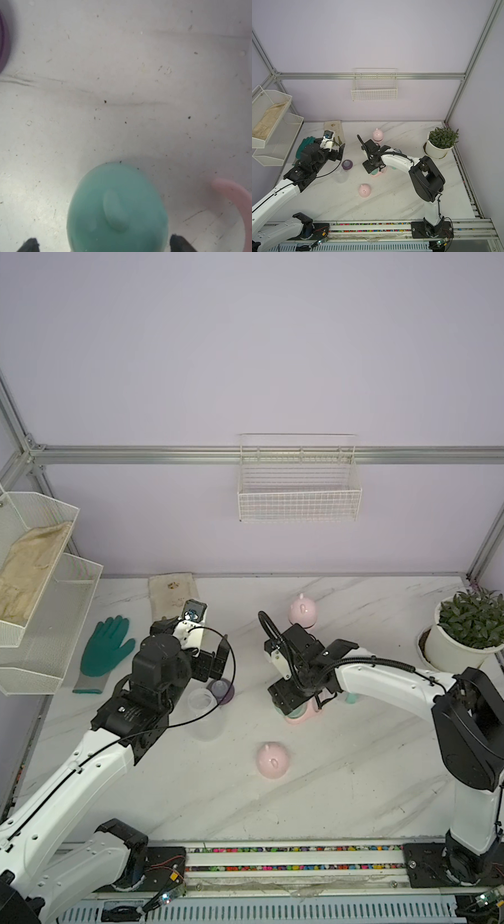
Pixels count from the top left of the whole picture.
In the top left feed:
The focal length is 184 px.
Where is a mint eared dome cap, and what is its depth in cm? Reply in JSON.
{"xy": [117, 224], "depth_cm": 9.2}
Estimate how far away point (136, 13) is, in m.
0.136
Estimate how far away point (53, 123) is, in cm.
14.3
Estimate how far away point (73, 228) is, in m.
0.106
